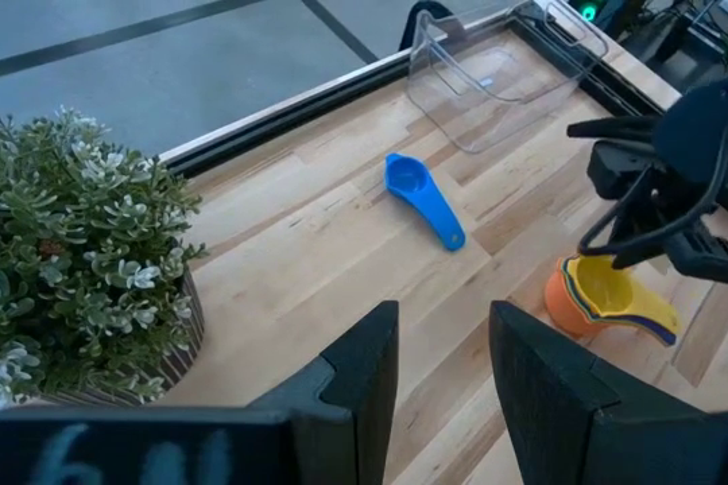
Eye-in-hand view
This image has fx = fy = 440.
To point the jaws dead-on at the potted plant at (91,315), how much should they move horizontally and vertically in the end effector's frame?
left by 16.8 centimetres / down by 5.0 centimetres

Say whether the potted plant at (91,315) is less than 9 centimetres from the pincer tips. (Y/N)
N

